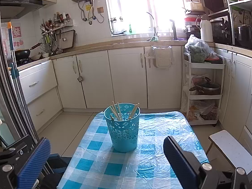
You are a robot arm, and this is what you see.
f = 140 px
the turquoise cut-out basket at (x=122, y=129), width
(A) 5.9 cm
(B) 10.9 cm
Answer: (B) 10.9 cm
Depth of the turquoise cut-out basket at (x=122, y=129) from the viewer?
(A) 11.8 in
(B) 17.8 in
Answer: (B) 17.8 in
